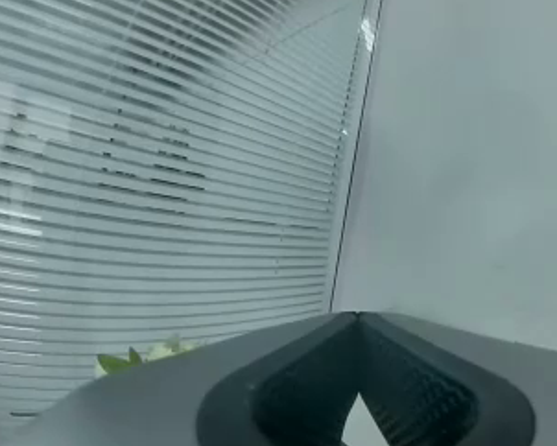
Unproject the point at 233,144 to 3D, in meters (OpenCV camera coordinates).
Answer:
(-0.091, -0.147, 0.536)

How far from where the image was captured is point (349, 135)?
2.306 feet

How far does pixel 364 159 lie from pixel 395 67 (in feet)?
0.938

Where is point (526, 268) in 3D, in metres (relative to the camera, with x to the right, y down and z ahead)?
(0.496, 0.118, 0.430)

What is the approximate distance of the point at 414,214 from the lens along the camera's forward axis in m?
0.611

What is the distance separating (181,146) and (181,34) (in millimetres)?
202

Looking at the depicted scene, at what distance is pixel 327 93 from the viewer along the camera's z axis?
0.639 meters

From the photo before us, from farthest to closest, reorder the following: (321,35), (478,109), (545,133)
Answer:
(321,35), (478,109), (545,133)

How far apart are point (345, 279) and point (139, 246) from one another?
1.646 feet

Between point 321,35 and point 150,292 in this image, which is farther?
point 321,35

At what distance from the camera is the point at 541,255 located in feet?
1.341

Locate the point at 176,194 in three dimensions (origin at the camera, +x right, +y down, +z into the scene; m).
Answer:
(-0.179, -0.046, 0.498)

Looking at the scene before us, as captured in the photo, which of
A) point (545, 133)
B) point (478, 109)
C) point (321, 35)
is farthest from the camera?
point (321, 35)

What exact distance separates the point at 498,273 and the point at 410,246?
21.5cm

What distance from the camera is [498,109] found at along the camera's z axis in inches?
18.08

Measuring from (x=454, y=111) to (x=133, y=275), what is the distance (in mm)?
749

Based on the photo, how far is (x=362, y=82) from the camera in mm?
689

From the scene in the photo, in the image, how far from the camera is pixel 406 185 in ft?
2.052

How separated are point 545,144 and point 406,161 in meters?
0.333

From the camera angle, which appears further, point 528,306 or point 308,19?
point 308,19

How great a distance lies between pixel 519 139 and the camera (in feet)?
1.414

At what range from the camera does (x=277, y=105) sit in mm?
570

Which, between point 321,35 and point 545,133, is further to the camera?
point 321,35
